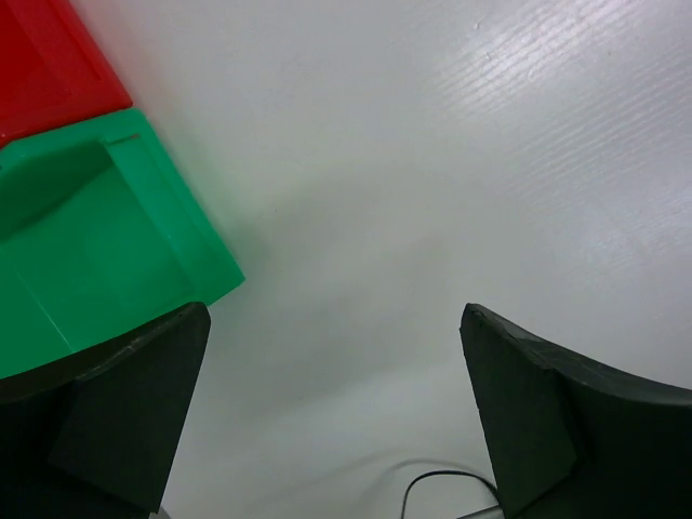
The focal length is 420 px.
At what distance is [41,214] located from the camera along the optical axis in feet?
0.967

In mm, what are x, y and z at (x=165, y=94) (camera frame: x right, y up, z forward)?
(-115, 107, 263)

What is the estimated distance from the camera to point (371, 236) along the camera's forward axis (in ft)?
0.884

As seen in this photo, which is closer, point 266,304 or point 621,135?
point 621,135

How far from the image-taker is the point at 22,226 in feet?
0.975

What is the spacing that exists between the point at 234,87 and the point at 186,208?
7.9cm

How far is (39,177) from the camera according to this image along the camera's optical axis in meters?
0.238

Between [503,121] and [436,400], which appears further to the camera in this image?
[436,400]

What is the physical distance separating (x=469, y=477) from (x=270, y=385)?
0.162 m

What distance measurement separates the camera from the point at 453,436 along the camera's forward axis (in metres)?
0.302

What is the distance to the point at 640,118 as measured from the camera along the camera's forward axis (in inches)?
9.03

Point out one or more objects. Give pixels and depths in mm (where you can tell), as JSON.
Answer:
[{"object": "green bin", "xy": [97, 249], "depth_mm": 300}, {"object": "red bin", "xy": [43, 65]}]

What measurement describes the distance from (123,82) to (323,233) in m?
0.158

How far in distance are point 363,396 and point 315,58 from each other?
224 mm

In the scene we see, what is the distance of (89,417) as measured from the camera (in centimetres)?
8.3

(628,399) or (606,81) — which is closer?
(628,399)

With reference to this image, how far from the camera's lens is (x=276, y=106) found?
0.255m

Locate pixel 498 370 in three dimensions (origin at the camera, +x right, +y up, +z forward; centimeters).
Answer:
(4.0, -2.8, 11.3)
